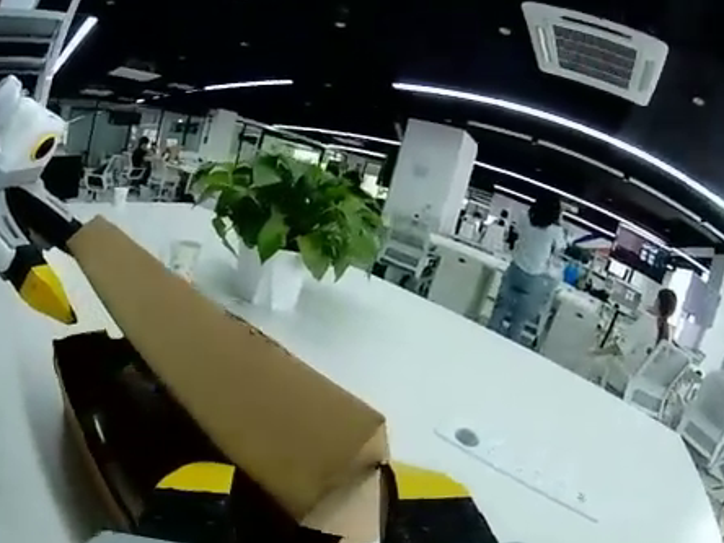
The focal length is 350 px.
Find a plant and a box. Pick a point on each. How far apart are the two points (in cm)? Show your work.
Plant: pixel (279, 201), depth ≈ 58.3 cm
Box: pixel (194, 387), depth ≈ 11.5 cm
Offset in the image plane ≈ 20.7 cm
Depth offset = 58.3 - 11.5 = 46.8 cm
Distance = sqrt(offset in the image plane^2 + depth offset^2) = sqrt(20.7^2 + 46.8^2) = 51.2 cm
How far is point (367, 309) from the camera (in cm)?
82.9
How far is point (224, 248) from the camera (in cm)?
103.0
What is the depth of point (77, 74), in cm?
402.0
